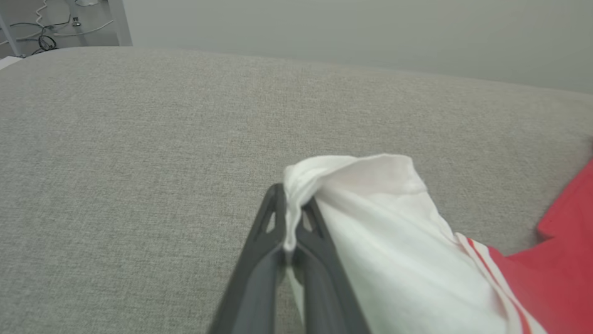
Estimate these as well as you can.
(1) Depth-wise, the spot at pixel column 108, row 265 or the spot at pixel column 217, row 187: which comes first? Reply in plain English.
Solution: It looks like the spot at pixel column 108, row 265 is nearer.
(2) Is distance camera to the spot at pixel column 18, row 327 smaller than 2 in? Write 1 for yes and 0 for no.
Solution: 0
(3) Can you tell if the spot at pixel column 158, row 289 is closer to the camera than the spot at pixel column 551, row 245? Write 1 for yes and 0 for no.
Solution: 1
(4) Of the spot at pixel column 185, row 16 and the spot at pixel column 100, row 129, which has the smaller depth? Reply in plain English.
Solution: It's the spot at pixel column 100, row 129.
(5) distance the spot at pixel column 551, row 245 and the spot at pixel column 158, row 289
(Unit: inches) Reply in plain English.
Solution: Somewhere around 9.7 in.
